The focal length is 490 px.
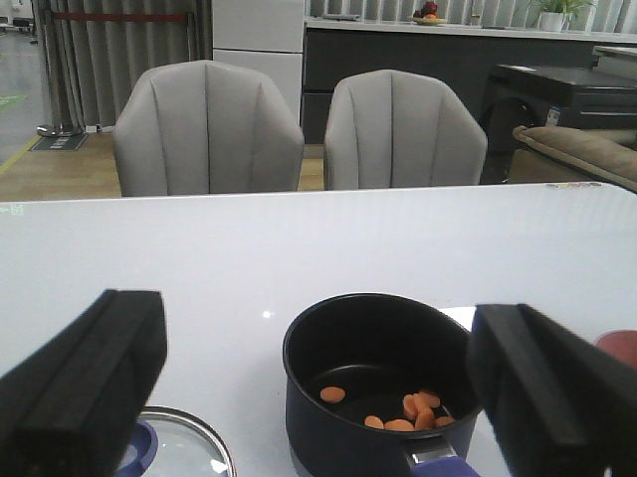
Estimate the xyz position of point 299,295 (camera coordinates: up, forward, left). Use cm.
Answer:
(-10.3, 63.2, 2.6)

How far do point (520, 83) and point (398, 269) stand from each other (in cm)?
179.5

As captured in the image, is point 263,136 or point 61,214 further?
point 263,136

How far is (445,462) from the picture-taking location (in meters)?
0.321

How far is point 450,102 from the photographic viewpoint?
1.407 meters

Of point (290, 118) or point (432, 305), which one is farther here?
point (290, 118)

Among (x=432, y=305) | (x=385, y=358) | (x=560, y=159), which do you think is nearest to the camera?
(x=385, y=358)

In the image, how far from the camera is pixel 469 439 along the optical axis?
0.369 meters

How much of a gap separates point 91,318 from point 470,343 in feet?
0.254

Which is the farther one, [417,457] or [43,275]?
[43,275]

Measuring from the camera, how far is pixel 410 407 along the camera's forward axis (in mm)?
452

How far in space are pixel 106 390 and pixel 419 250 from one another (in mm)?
715

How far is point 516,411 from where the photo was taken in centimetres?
8.5

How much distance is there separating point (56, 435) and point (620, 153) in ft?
6.011

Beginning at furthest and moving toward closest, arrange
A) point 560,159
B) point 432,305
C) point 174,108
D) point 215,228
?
1. point 560,159
2. point 174,108
3. point 215,228
4. point 432,305

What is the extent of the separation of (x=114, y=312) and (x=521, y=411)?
7.6 centimetres

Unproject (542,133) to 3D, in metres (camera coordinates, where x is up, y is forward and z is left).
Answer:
(0.304, 1.800, -0.819)

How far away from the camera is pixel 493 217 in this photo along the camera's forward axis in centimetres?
90.3

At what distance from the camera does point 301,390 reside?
0.363 meters

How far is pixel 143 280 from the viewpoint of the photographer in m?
0.644

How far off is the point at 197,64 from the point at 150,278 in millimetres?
854

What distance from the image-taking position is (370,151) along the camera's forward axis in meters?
1.415

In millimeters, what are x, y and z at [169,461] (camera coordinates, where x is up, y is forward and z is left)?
(-202, 404, 123)
